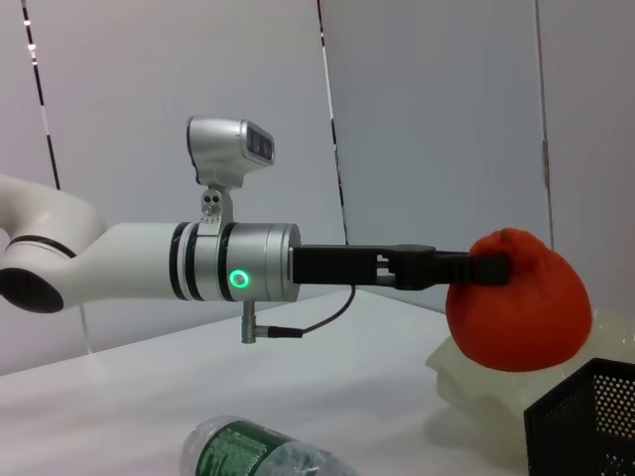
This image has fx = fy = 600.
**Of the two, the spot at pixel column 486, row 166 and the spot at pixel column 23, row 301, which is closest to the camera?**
The spot at pixel column 23, row 301.

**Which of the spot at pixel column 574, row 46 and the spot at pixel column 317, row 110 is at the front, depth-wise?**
The spot at pixel column 574, row 46.

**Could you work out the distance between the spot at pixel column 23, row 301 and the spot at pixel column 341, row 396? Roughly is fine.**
29cm.

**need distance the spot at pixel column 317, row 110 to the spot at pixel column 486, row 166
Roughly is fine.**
34cm.

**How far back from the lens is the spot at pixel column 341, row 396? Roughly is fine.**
57cm.

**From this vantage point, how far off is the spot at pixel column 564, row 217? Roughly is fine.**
60cm.

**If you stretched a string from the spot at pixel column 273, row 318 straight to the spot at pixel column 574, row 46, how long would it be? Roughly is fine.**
53cm.

